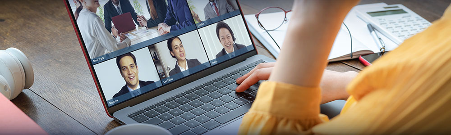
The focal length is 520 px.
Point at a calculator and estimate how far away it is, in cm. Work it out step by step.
Position in the image: (393, 21)
Endpoints: (356, 13), (425, 28)
Size in the image = sqrt((425 - 356)**2 + (28 - 13)**2) = 71 px
Real size ~ 15.0 cm
Distance = focal length * real size / size in the image = 520 * 15.0 / 71 = 109.9 cm
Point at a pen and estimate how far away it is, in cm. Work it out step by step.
Position in the image: (376, 38)
Endpoints: (368, 23), (384, 52)
Size in the image = sqrt((384 - 368)**2 + (52 - 23)**2) = 33 px
Real size ~ 6.6 cm
Distance = focal length * real size / size in the image = 520 * 6.6 / 33 = 104.0 cm
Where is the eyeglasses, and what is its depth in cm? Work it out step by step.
Position in the image: (278, 20)
Endpoints: (255, 15), (352, 40)
Size in the image = sqrt((352 - 255)**2 + (40 - 15)**2) = 100 px
Real size ~ 21.6 cm
Distance = focal length * real size / size in the image = 520 * 21.6 / 100 = 112.3 cm
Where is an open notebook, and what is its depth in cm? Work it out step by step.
Position in the image: (340, 39)
Endpoints: (250, 29), (397, 44)
Size in the image = sqrt((397 - 250)**2 + (44 - 29)**2) = 148 px
Real size ~ 29.4 cm
Distance = focal length * real size / size in the image = 520 * 29.4 / 148 = 103.3 cm
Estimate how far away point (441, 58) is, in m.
0.592
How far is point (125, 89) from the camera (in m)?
0.802
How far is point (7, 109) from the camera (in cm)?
71.2
